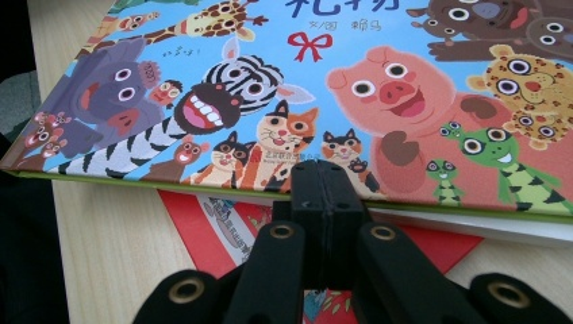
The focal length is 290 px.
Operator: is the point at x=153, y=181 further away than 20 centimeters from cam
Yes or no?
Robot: No
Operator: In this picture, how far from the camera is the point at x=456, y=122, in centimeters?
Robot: 10.0 centimeters
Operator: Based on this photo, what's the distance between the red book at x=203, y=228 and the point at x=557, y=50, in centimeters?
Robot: 15.6 centimeters
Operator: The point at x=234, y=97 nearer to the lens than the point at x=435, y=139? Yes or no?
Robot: No
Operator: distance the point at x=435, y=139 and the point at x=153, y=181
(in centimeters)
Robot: 10.1 centimeters
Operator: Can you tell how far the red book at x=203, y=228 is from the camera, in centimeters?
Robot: 13.1 centimeters
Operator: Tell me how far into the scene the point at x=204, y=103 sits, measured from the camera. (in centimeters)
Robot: 13.0 centimeters
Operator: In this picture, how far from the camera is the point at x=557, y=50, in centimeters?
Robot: 10.8 centimeters
